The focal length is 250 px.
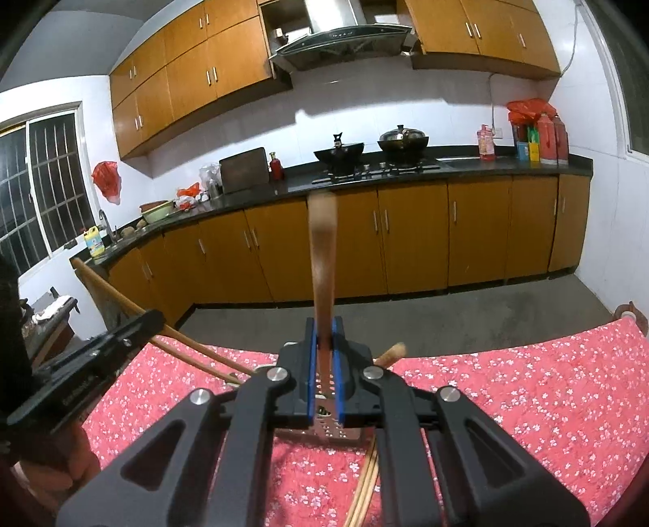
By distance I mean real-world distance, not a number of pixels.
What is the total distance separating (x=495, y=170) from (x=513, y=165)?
244 millimetres

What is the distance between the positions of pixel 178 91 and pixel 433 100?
5.910 feet

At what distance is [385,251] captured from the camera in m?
1.35

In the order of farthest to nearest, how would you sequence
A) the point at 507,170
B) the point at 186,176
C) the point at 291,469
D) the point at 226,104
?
the point at 186,176 > the point at 226,104 > the point at 507,170 > the point at 291,469

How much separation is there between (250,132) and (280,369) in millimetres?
1987

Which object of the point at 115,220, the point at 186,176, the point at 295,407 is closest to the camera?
the point at 295,407

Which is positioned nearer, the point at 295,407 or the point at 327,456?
the point at 295,407

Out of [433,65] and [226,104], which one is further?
[226,104]

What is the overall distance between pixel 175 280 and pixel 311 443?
1771 mm

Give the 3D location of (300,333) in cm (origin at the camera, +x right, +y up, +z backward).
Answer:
(-13.5, -40.5, -141.9)

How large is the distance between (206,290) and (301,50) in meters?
1.75

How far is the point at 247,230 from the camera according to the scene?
1423mm

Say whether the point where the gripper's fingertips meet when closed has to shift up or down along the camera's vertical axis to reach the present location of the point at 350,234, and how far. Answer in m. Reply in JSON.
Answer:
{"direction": "up", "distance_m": 0.197}

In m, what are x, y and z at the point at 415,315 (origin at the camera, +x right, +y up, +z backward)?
(0.528, -0.293, -1.337)

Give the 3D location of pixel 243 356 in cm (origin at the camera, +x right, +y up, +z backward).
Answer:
(-15.6, -18.0, -44.5)

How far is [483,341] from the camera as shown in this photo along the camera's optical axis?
102.7cm

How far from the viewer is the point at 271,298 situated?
164.7cm

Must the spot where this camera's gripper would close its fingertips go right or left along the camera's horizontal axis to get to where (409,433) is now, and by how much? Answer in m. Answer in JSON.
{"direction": "right", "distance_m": 0.021}

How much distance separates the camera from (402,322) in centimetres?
131.6

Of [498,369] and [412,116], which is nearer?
[498,369]

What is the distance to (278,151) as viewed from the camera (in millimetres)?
1710

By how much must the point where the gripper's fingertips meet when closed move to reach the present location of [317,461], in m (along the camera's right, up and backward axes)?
(-0.009, -0.215, -0.115)

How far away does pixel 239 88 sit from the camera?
3.924ft

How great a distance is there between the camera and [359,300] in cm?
157.0

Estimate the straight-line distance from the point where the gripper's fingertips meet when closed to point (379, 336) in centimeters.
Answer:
122.0

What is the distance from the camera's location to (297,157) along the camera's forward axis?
170.8 centimetres

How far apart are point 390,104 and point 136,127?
201.4cm
